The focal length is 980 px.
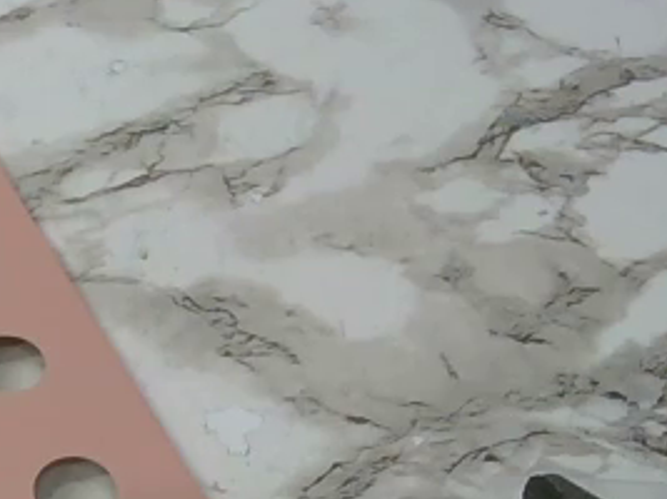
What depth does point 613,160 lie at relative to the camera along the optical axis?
1.067 ft

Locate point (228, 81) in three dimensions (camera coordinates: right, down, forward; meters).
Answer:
(-0.036, -0.057, 0.342)

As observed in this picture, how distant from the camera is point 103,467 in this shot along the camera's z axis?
23.8cm

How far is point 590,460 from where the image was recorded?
255mm

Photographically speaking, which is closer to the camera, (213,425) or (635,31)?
(213,425)

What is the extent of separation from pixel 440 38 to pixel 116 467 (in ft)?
0.65

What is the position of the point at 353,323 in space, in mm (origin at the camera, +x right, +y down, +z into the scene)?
(5, 21, 279)

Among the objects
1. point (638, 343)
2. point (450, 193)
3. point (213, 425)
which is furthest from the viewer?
point (450, 193)

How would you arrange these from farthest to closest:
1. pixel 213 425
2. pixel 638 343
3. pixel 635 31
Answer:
1. pixel 635 31
2. pixel 638 343
3. pixel 213 425

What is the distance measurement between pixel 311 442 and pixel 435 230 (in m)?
0.08

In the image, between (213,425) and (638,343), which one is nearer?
(213,425)

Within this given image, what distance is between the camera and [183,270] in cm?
28.9

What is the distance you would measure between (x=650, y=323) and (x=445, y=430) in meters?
0.07

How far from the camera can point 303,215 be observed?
30.4cm

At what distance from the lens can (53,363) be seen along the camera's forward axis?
0.841 feet

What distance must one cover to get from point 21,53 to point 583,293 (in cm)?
20.8

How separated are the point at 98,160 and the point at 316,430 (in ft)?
0.39

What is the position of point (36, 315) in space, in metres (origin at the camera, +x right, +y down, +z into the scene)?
(-0.083, 0.018, 0.267)

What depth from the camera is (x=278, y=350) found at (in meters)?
0.27

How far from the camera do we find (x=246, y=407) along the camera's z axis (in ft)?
0.85

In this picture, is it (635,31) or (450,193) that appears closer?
(450,193)

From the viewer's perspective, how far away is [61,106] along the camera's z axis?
0.33m

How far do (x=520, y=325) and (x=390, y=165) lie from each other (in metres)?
0.07
